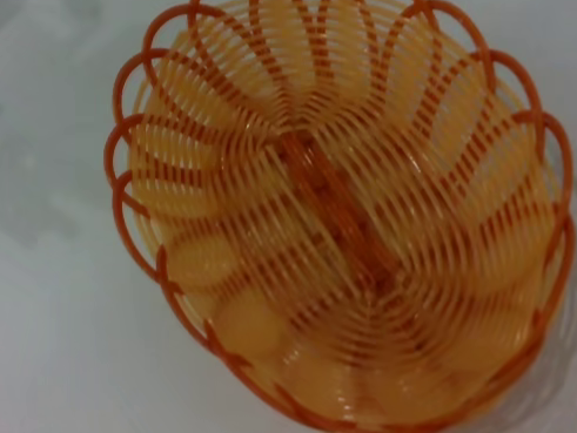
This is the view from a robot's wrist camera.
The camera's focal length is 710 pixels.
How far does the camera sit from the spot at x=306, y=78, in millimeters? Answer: 287
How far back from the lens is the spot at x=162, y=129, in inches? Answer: 10.7
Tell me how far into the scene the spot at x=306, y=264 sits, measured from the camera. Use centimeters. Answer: 25.9
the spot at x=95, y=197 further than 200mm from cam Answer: Yes
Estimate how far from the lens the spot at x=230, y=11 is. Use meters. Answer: 0.281
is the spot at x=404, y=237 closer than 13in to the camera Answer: Yes
